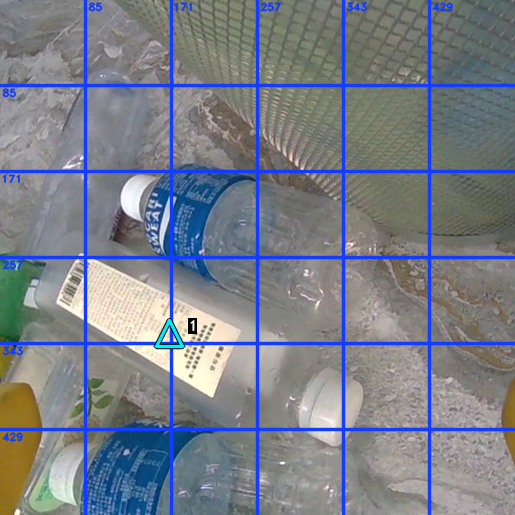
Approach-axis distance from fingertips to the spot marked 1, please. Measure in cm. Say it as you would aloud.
twelve centimetres
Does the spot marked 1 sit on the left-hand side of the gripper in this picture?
yes
